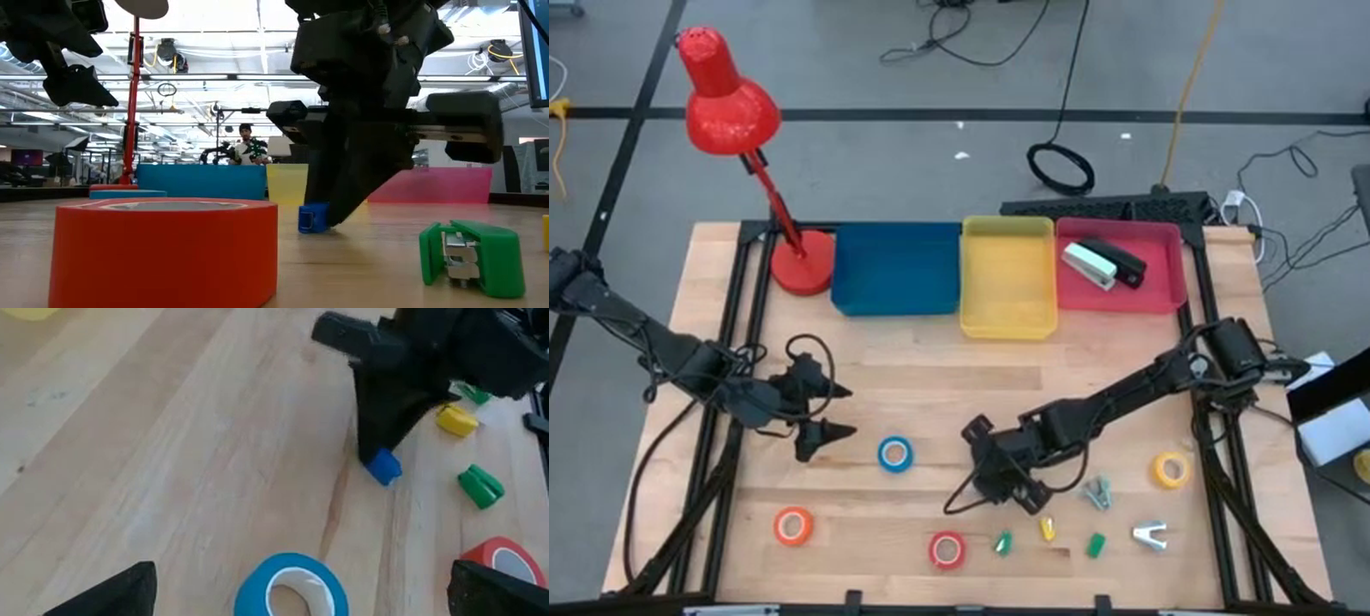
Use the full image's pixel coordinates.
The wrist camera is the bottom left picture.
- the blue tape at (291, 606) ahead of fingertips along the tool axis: 12.4 cm
